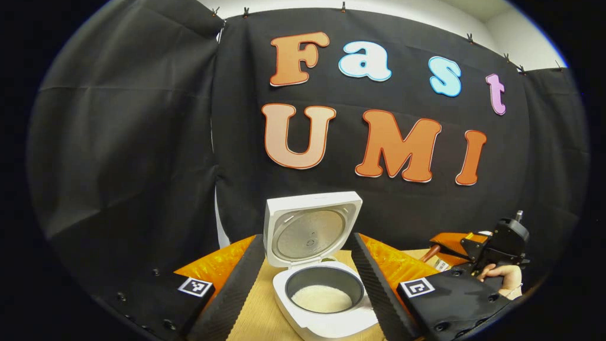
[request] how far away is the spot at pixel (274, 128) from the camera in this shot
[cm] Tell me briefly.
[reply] Approximately 84 cm.
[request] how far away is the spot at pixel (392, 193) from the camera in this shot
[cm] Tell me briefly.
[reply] Approximately 77 cm.
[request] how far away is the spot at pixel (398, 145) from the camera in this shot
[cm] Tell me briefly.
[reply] Approximately 72 cm.
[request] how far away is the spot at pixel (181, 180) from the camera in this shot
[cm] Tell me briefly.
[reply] Approximately 73 cm.
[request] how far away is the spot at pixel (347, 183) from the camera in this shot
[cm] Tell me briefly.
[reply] Approximately 81 cm.
